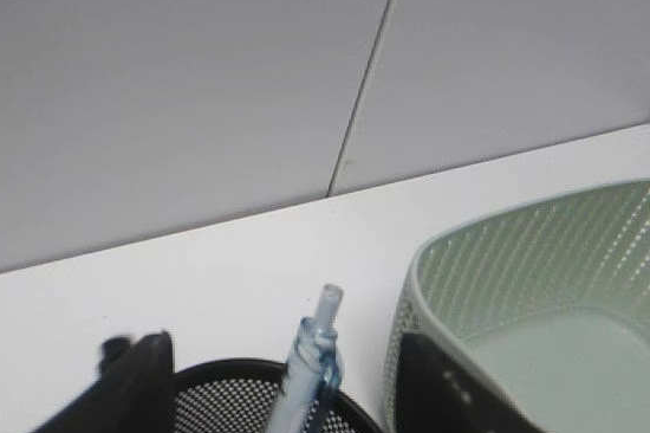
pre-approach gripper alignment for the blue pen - Right: 0.5 centimeters; down: 3.3 centimeters
